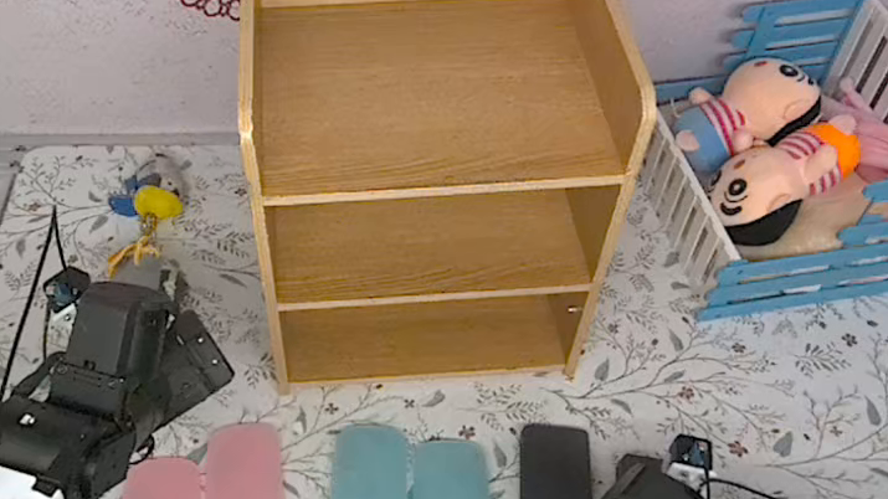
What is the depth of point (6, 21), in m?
1.133
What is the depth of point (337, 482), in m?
0.927
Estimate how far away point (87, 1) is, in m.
1.115
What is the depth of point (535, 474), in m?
0.920
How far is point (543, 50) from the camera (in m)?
0.868
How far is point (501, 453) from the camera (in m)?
0.954
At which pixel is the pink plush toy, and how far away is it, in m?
(886, 149), 1.052 m
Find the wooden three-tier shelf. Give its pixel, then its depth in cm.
(447, 132), 80.5 cm
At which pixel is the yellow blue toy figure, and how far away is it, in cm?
(143, 194), 113.1 cm
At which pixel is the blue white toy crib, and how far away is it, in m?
(829, 154), 0.997 m
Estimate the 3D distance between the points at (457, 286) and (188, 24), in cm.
51.0
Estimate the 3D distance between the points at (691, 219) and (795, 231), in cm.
11.1
